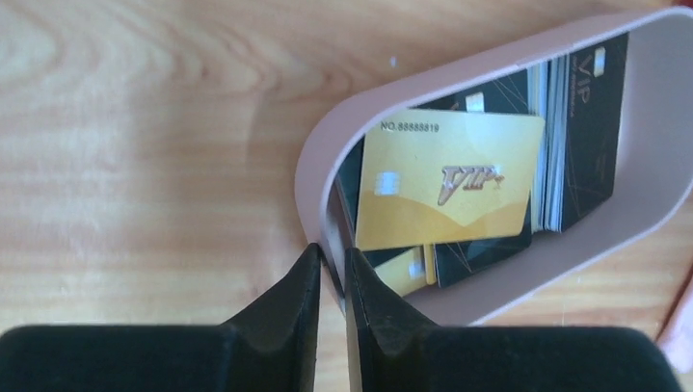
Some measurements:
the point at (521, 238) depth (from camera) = 19.2 centimetres
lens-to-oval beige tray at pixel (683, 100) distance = 19.7 centimetres
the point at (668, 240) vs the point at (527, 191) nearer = the point at (527, 191)
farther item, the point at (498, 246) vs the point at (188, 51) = the point at (498, 246)
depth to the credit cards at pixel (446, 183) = 16.5 centimetres
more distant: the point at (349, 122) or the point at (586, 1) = the point at (586, 1)
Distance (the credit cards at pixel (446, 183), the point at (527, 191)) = 4.4 centimetres
